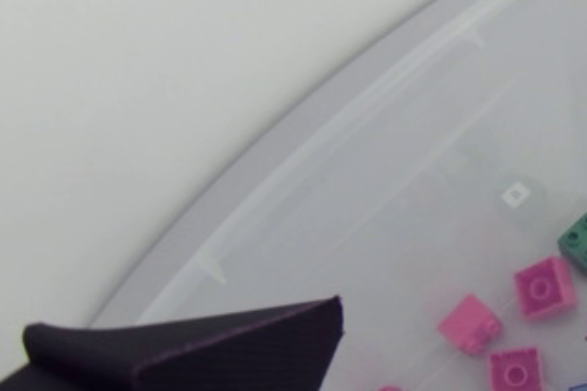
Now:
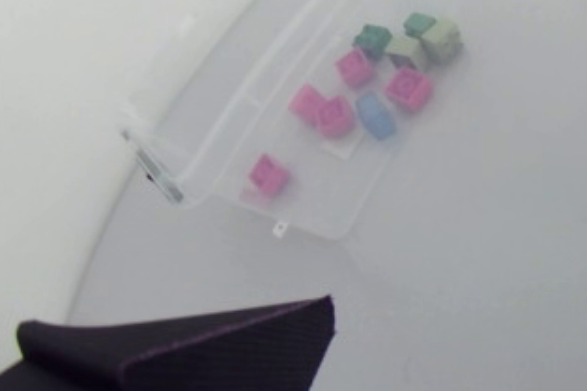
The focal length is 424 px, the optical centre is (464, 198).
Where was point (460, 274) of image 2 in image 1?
out of view
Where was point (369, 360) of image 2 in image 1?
out of view
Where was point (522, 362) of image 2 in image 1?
out of view
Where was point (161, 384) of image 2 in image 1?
on the gripper
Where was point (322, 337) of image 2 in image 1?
on the gripper
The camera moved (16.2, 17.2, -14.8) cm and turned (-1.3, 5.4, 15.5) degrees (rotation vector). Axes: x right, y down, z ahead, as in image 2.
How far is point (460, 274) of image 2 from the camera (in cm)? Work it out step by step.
In image 1: out of view, so can't triangulate
Depth by eye ≈ 31.5 cm
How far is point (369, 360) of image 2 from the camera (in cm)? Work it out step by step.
In image 1: out of view, so can't triangulate
Depth by eye ≈ 30.8 cm
